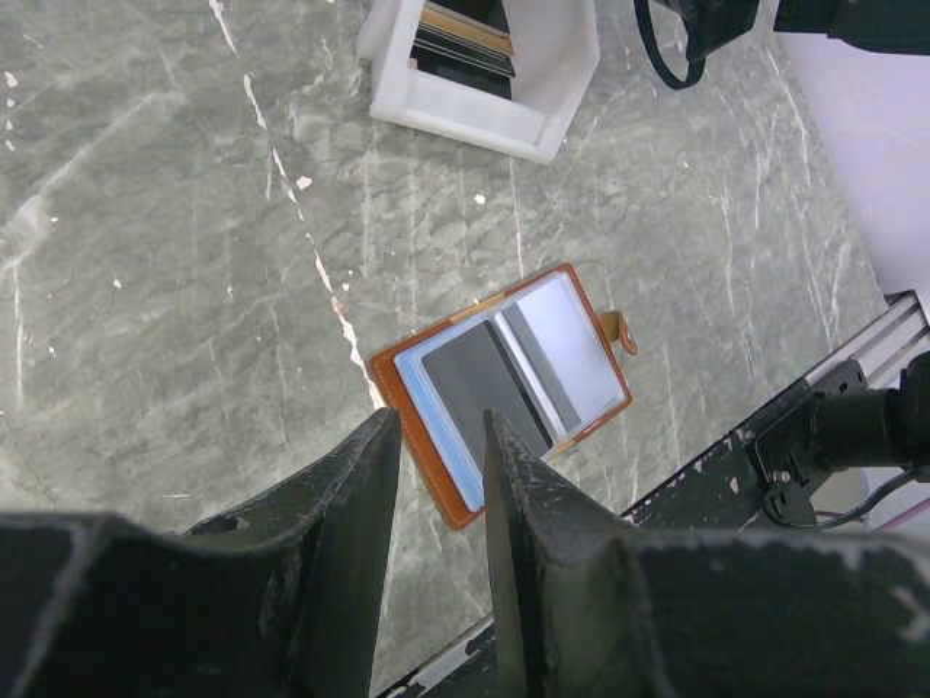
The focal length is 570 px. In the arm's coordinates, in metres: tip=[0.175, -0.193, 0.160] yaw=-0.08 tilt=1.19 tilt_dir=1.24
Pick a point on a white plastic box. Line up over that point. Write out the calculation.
White plastic box: at (554, 32)
Where the gripper would land: (306, 457)
Gap right in the picture: about 0.119 m
Gap up in the picture: about 0.262 m
Picture right, in the arm's axes = (cos(yaw), sin(yaw)) = (cos(-0.08), sin(-0.08)) = (0.997, -0.080)
Picture up, in the arm's axes = (-sin(yaw), cos(yaw)) = (0.080, 0.997)
Move = gap right * picture right + gap up * picture up = 0.119 * (0.997, -0.080) + 0.262 * (0.080, 0.997) = (0.140, 0.252) m
Goal = tip + move = (0.175, -0.193) + (0.140, 0.252) = (0.315, 0.059) m
Length of the move = sqrt(0.140^2 + 0.252^2) = 0.288 m
Lined up before the move (within 0.02 m)? 0.288 >= 0.02, so no
